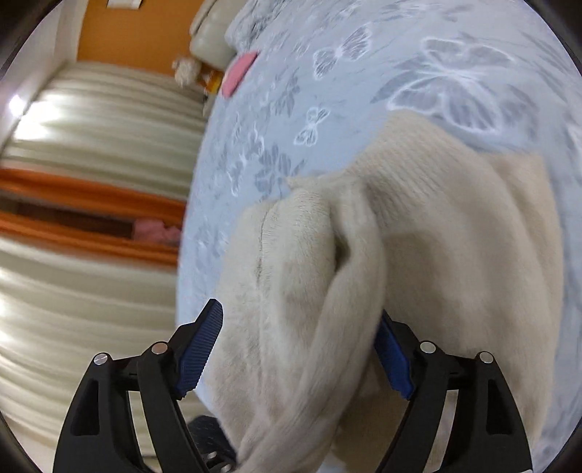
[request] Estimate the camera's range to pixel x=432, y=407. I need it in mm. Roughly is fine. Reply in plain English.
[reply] The distance from the camera to pixel x=432, y=407 is 42 millimeters.
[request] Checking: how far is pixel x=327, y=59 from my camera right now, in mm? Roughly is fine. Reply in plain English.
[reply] In this image, the depth of pixel x=327, y=59 is roughly 269 millimeters.
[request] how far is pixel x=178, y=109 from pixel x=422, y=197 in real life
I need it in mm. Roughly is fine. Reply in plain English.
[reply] Pixel x=422, y=197 and pixel x=178, y=109 sit about 2219 millimeters from each other.
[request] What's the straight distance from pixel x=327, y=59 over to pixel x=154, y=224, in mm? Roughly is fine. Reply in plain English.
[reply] The 3D distance between pixel x=327, y=59 and pixel x=154, y=224 comes to 1547 millimeters.
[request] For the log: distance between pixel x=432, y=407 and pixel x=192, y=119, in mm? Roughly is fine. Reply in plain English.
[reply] The 3D distance between pixel x=432, y=407 and pixel x=192, y=119 comes to 2221 millimeters.
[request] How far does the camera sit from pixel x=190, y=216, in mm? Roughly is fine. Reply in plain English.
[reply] The distance from the camera to pixel x=190, y=216 is 799 millimeters.
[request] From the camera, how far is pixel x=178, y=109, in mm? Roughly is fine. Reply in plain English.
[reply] The estimated depth of pixel x=178, y=109 from the camera is 1600 millimeters.
